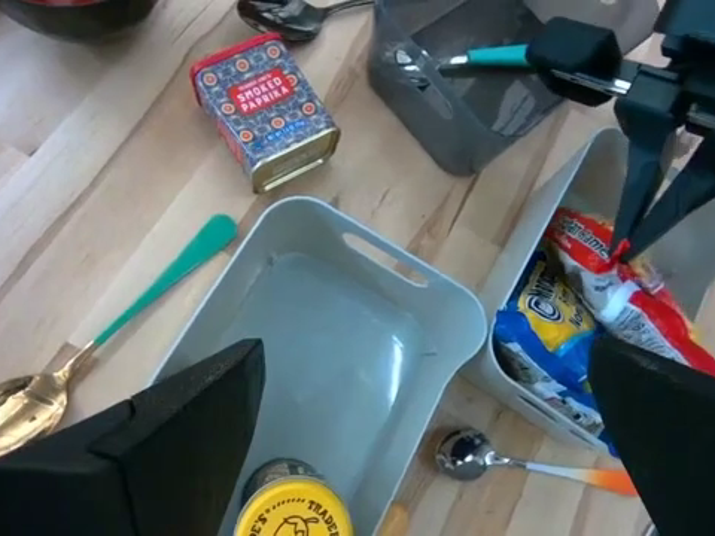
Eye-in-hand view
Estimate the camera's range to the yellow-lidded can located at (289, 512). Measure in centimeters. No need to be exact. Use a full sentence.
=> Along the camera's viewing axis, the yellow-lidded can located at (289, 512) is 20 cm out.
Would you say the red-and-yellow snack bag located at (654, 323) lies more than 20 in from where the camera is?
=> no
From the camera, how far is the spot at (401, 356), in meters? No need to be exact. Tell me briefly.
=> The depth of the spot at (401, 356) is 0.33 m.
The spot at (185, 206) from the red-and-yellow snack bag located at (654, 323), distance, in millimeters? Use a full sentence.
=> Measured point to point, the spot at (185, 206) and the red-and-yellow snack bag located at (654, 323) are 293 mm apart.
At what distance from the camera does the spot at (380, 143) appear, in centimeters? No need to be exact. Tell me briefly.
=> The depth of the spot at (380, 143) is 37 cm.
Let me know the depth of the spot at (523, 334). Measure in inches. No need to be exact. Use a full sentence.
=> From the viewpoint of this photo, the spot at (523, 334) is 10 in away.
